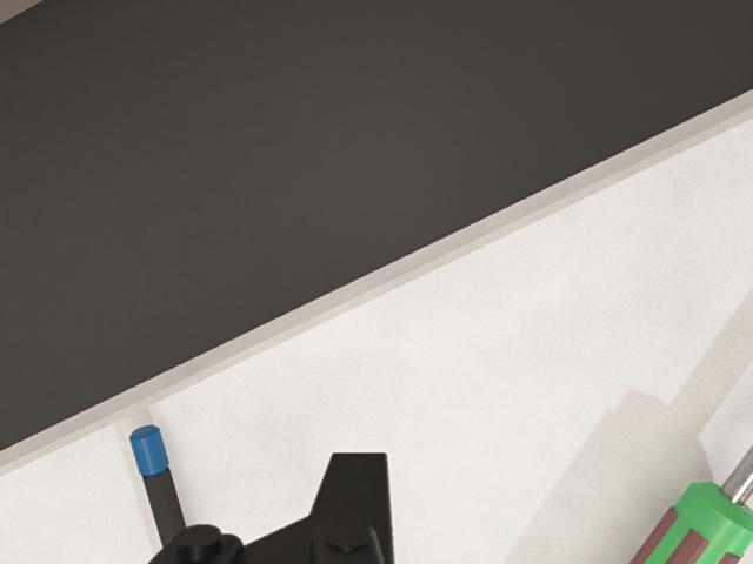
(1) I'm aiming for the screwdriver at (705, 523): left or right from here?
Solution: right
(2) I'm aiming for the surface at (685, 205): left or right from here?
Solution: right
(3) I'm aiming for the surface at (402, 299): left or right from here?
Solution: left
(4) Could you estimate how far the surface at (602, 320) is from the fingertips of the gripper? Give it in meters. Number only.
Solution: 0.082
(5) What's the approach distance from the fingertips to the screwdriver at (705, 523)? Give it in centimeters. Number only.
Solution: 6.1
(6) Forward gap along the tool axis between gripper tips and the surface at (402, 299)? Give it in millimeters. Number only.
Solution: 81
